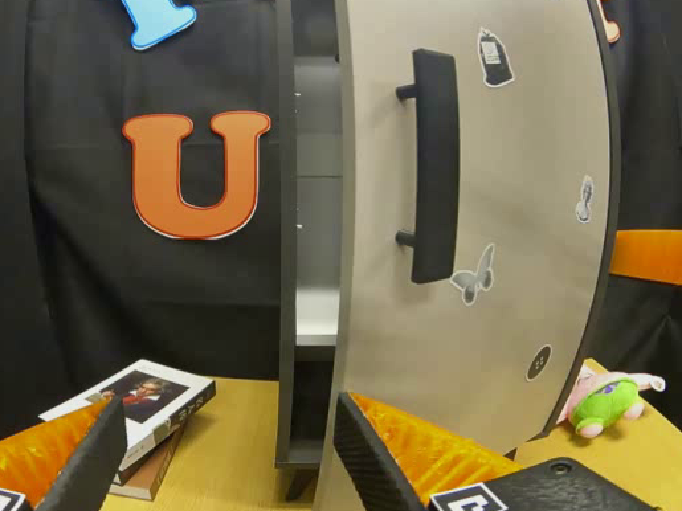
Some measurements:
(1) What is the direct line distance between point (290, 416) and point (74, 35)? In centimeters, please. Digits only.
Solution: 96.2
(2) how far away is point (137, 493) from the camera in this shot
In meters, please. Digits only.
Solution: 0.461
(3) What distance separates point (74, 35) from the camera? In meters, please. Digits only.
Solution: 0.687
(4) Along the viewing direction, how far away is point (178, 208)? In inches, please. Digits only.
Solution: 31.4
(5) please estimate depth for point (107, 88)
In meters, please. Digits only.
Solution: 0.733
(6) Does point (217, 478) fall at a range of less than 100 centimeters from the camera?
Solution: yep
